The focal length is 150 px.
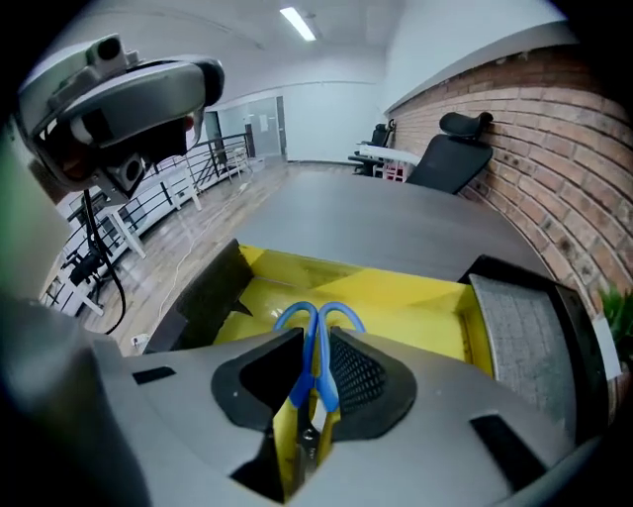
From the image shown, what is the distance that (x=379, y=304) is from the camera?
0.437 feet

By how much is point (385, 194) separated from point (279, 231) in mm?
278

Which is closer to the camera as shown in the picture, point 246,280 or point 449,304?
point 449,304

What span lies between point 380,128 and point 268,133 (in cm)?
293.8

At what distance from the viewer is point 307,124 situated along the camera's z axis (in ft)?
9.745

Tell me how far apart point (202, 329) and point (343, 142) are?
164.68 inches

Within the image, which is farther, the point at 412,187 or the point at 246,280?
the point at 412,187

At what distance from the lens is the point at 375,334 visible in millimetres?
115

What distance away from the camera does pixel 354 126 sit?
2787 millimetres

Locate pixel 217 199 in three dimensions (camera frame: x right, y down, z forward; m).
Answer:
(-1.744, -0.966, 2.184)

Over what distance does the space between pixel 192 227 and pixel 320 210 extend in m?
2.163

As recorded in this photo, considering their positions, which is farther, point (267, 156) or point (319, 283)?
point (267, 156)

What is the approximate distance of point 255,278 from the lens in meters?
0.157

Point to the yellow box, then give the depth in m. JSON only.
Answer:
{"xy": [396, 302], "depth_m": 0.127}

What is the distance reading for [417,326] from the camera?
11.5cm

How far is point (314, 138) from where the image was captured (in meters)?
3.185

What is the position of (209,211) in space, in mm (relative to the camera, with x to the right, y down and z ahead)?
(-1639, -666, 1893)

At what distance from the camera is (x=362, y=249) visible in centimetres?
19.9
